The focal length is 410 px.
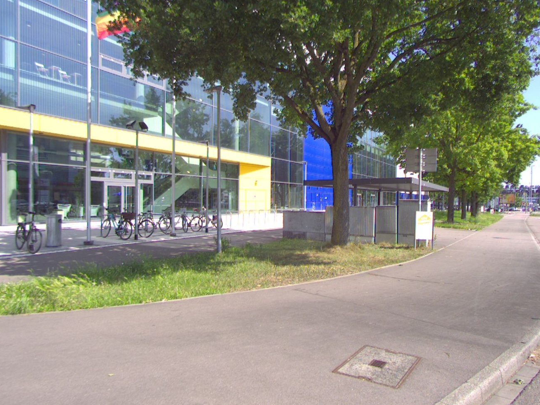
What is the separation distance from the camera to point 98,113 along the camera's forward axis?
879 inches

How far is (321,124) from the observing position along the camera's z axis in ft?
37.9

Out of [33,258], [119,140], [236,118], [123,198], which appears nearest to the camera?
[33,258]

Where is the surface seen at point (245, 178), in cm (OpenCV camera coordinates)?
(-218, -206, 3683)

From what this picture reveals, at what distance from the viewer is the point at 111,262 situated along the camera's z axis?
33.4ft

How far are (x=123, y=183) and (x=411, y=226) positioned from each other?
17575mm

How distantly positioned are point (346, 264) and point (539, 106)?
1054 inches

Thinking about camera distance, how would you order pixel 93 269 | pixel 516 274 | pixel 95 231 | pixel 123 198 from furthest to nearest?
1. pixel 123 198
2. pixel 95 231
3. pixel 516 274
4. pixel 93 269

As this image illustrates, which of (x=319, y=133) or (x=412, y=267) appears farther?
(x=319, y=133)

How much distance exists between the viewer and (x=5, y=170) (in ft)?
63.0

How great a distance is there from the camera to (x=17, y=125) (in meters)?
18.6

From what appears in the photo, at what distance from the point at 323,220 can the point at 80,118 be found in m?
14.0

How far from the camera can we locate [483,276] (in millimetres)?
8303

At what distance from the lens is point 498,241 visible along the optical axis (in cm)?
1783

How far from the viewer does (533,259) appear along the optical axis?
11475mm

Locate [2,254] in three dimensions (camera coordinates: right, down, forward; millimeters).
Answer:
(-7144, 1350, 10932)

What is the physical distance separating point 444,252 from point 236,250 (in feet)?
20.2

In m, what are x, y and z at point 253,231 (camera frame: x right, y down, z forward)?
(-0.82, 1.34, 20.03)

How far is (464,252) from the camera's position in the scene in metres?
12.5

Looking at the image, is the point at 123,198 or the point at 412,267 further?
the point at 123,198

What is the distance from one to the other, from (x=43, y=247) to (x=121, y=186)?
12.9 meters

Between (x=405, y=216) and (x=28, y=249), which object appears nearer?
(x=28, y=249)

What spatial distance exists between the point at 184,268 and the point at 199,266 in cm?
67
